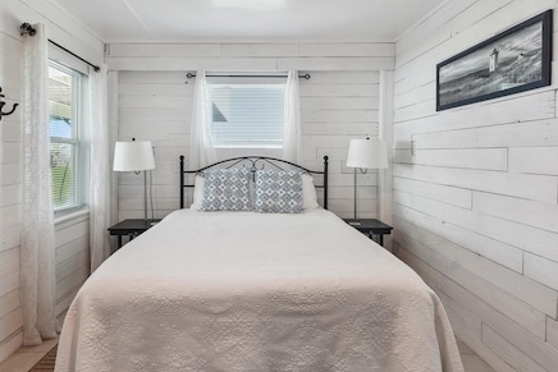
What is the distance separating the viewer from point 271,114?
3782mm

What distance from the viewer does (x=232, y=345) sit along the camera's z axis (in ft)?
5.01

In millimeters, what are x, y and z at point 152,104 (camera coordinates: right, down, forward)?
(-1320, -858, 3650)

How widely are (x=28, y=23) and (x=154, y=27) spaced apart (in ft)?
3.58

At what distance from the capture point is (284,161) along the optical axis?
146 inches

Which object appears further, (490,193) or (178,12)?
(178,12)

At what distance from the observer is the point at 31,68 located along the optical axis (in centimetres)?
222

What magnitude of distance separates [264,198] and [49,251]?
170 centimetres

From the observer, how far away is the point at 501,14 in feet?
7.07

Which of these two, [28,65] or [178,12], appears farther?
[178,12]

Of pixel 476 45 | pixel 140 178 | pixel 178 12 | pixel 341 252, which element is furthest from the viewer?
pixel 140 178

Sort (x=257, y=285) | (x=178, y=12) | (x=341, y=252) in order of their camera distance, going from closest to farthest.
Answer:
(x=257, y=285), (x=341, y=252), (x=178, y=12)

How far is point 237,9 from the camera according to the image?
2.77 m

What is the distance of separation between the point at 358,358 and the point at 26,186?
2196 mm

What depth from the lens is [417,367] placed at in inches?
59.9

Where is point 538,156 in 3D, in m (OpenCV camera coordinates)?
(1.28, -0.15, 1.90)

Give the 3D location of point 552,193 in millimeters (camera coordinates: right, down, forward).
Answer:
(1278, 29, 1817)

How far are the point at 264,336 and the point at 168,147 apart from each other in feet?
8.58

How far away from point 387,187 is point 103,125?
9.22 feet

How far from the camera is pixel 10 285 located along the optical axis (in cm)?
220

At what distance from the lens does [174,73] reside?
3.64 m

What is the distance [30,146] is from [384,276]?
7.34 feet

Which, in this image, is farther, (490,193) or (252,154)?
(252,154)
